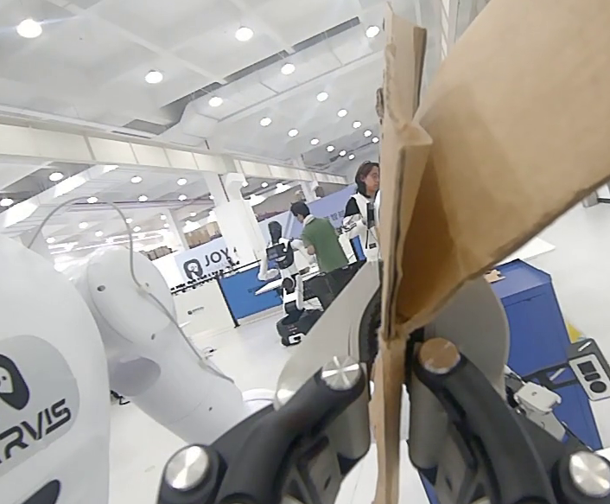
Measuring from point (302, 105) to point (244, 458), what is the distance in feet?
22.69

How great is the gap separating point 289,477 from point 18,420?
0.21 meters

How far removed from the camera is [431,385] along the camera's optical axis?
0.08 m

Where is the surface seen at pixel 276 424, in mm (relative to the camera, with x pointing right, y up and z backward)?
(-4, -32, -79)

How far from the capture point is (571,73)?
61 millimetres

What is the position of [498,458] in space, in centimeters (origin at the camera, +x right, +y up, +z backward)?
(3.3, -3.5, -6.4)

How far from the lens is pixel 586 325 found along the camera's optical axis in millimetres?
2503

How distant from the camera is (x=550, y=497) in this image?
5.7cm

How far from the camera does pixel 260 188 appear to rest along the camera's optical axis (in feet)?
21.67

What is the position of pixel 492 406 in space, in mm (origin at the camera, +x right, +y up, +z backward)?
(36, -29, -73)

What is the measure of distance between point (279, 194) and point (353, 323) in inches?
257.37

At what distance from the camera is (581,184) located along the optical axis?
0.06 m

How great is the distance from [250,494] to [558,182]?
70 mm

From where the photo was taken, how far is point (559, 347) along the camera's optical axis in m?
1.18

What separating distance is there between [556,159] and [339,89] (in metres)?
6.97

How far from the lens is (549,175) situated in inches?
2.42

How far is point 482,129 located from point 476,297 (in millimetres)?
44

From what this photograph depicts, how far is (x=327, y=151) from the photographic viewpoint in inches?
262.82
